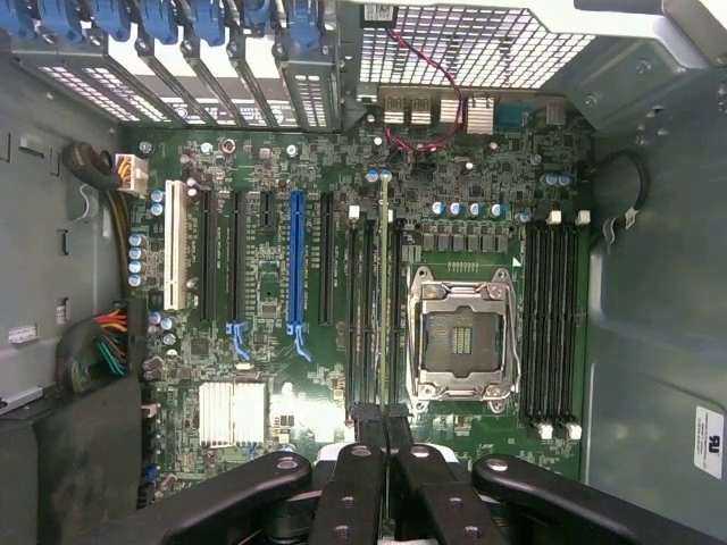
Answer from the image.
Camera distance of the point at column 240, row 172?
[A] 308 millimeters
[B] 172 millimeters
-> A
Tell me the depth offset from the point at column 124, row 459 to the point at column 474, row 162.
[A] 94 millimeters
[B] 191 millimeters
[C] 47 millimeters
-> C
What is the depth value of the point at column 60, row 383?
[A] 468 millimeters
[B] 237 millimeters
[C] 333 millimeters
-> B
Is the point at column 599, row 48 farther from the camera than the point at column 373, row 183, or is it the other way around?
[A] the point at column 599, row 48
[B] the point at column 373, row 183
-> B
